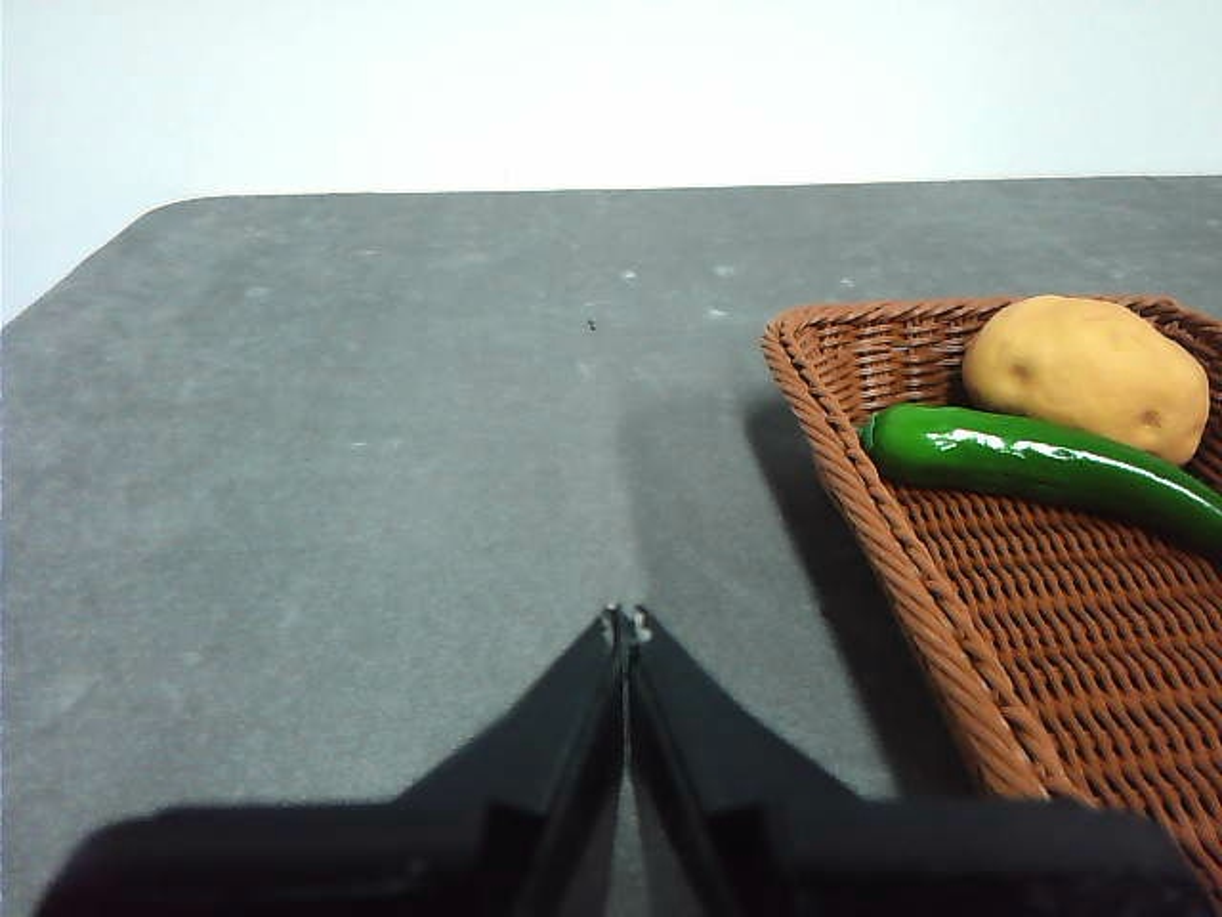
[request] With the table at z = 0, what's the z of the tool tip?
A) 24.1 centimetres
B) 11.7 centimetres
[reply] B
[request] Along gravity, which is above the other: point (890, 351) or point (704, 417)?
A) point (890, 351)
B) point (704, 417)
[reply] A
